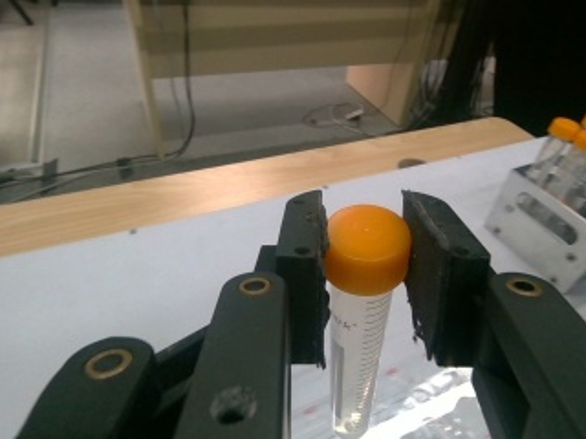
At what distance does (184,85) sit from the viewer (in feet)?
7.15

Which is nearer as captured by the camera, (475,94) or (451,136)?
(451,136)

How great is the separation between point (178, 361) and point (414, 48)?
1.92 meters

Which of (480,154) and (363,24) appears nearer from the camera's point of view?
(480,154)

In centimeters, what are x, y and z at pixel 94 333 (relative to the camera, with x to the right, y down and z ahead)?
(-14.0, 8.1, 29.0)

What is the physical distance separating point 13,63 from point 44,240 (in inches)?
96.60

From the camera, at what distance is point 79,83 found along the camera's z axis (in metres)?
2.14

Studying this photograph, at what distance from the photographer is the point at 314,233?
80 mm

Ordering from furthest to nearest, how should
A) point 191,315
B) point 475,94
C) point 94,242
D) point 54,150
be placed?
point 54,150 > point 475,94 > point 94,242 > point 191,315

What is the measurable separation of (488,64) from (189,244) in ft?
5.02

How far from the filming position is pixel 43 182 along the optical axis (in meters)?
1.50

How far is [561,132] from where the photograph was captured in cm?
31.8

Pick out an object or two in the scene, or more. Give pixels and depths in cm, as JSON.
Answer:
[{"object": "orange cap", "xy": [367, 247], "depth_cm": 8.6}]

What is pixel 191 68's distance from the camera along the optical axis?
1435mm

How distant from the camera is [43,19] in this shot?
9.366 feet

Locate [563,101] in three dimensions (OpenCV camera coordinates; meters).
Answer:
(0.837, -0.366, 1.164)

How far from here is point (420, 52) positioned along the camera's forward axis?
1726 mm

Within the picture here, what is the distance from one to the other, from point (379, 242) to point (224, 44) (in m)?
1.50
